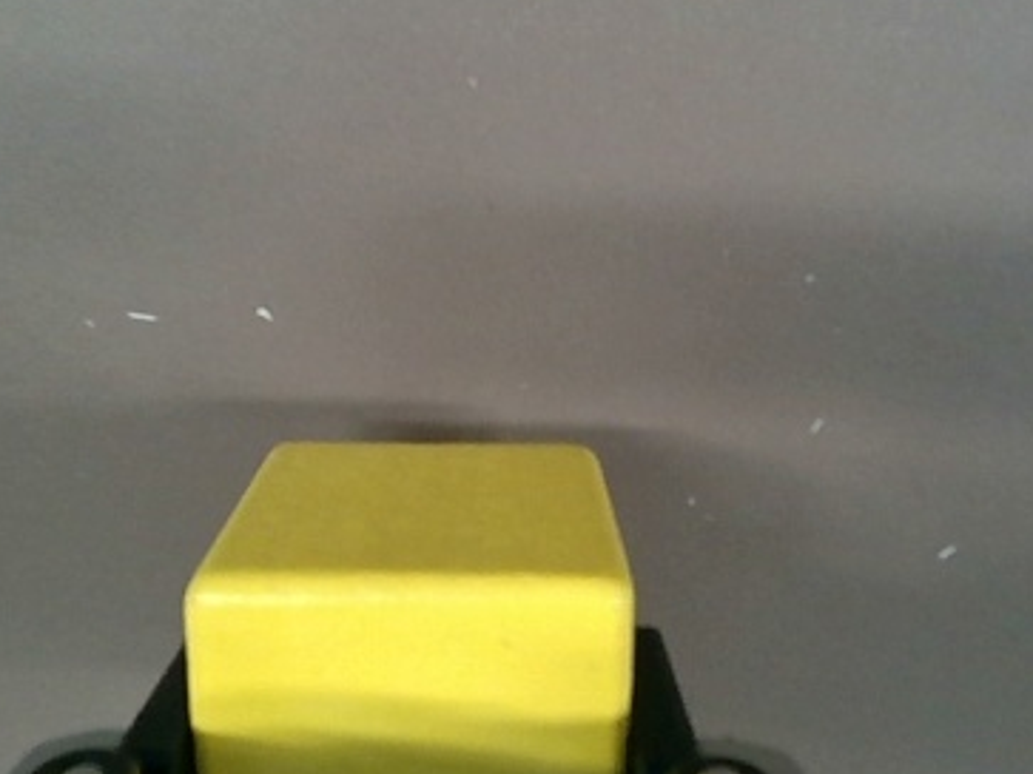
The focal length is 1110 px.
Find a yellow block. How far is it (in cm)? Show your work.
Pixel: (408, 610)
Opposite edges: (192, 704), (627, 704)
Apparent span = 627 - 192 = 435 px
Real span ~ 5.0 cm
Depth = focal length * real span / apparent span = 1110 * 5.0 / 435 = 12.8 cm
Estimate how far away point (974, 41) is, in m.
0.182
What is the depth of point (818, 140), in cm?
18.6
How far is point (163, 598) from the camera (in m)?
0.206
